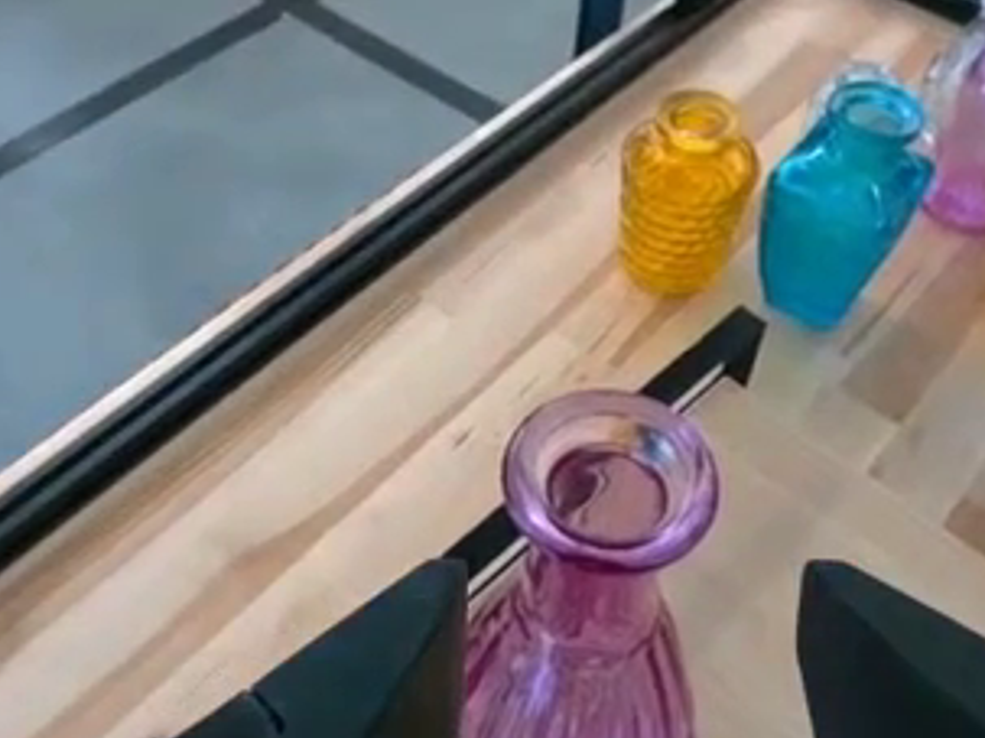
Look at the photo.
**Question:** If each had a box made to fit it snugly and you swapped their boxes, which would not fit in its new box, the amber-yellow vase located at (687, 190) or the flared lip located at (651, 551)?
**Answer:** The amber-yellow vase.

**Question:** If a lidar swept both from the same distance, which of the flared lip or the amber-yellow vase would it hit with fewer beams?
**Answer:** The flared lip.

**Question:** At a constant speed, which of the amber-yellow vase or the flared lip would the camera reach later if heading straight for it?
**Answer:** The amber-yellow vase.

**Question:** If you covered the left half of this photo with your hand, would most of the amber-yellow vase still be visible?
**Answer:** Yes.

